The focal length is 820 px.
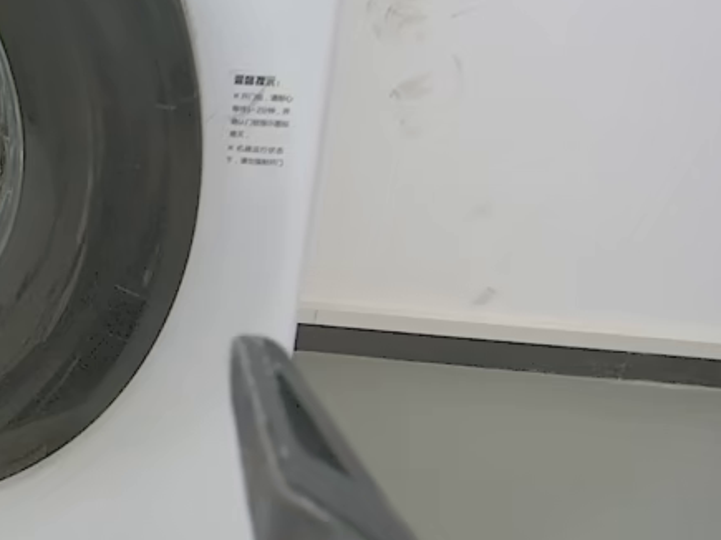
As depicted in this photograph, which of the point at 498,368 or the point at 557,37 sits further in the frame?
the point at 498,368

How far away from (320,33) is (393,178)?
678 millimetres

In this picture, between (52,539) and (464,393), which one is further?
(464,393)

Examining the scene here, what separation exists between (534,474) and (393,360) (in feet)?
0.827

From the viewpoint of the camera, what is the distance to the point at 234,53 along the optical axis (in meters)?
0.404

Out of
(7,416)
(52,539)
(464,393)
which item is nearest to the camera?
(7,416)

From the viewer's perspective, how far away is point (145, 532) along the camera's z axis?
54.0 centimetres

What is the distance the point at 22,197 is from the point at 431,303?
798 millimetres

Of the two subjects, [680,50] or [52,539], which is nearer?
[52,539]

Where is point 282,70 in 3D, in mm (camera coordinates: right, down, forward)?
(-38, -97, 411)

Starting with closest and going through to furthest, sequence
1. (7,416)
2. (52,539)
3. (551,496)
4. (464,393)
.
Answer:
(7,416) < (52,539) < (551,496) < (464,393)

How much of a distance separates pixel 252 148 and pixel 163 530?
27.6cm

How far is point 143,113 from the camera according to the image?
376 millimetres

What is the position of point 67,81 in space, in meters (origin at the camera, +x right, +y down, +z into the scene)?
(-0.136, -0.092, 0.375)

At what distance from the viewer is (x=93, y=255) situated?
41.1cm

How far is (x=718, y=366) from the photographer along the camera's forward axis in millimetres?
1238

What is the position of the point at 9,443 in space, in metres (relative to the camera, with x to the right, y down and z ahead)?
(-0.202, 0.103, 0.449)

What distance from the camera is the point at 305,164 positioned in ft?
1.419

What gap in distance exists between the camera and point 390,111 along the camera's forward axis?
1.043 meters

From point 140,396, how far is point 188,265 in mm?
97

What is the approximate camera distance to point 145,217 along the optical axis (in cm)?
39.9

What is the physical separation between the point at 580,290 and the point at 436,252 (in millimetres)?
186

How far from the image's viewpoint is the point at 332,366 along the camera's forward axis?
1.152 m
